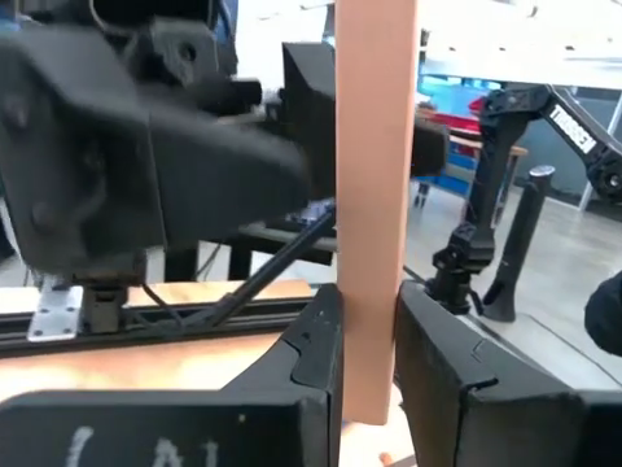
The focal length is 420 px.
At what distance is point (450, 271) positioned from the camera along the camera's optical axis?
79.5 centimetres

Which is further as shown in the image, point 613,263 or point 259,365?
point 613,263

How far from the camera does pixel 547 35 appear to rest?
195.23 inches

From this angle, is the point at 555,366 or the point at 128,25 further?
the point at 555,366

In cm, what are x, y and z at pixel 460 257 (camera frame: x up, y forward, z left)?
(-4.5, 77.3, -28.0)

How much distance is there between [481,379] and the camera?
6.0 centimetres

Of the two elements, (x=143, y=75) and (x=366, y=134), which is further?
(x=143, y=75)

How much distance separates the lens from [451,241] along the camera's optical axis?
793mm

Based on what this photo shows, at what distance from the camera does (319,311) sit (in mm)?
88

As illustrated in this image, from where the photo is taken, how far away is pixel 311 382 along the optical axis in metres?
0.060

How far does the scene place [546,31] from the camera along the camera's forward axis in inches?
194.85

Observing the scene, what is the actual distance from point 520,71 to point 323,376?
6.097 metres

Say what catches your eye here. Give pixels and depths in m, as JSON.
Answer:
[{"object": "tan wooden bar", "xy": [375, 195], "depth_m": 0.088}]

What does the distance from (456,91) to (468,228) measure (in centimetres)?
490.8

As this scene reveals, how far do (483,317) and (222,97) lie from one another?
294.7 cm

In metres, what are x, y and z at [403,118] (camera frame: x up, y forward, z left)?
(0.022, 0.081, -0.018)

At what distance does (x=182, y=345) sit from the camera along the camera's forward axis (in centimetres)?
58.5

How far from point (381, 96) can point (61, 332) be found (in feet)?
1.894
